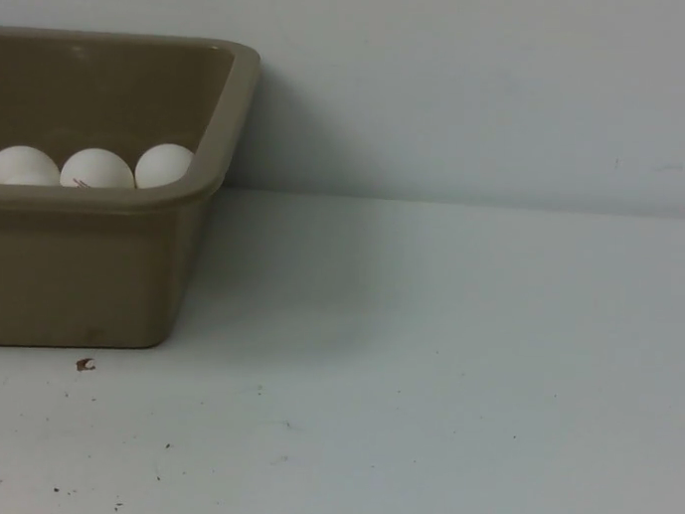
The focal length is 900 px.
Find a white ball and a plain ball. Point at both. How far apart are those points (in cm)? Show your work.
White ball: at (93, 168), depth ~ 50.6 cm
Plain ball: at (23, 165), depth ~ 50.0 cm
Offset across the image ~ 3.7 cm
Depth offset = 50.6 - 50.0 = 0.6 cm
Total distance = sqrt(offset across the image**2 + depth offset**2) = sqrt(3.7**2 + 0.6**2) = 3.7 cm
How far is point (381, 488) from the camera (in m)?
0.364
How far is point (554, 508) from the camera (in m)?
0.359
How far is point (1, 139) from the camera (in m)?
0.542
